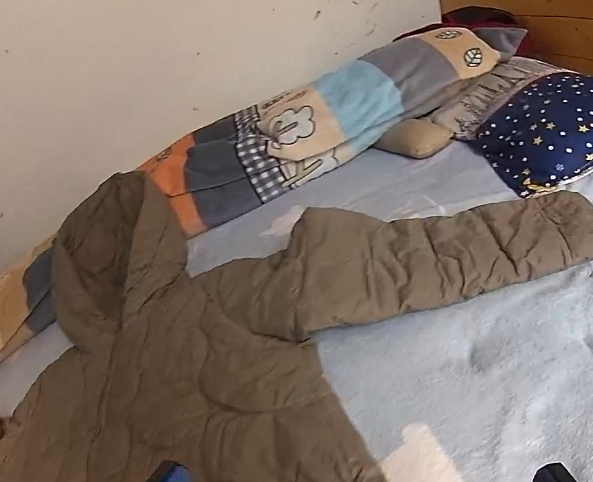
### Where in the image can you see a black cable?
I can't tell, because I don't see any black cable.

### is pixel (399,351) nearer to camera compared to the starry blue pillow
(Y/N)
Y

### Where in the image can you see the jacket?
(208,393)

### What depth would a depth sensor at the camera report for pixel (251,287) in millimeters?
Approximately 481 mm.

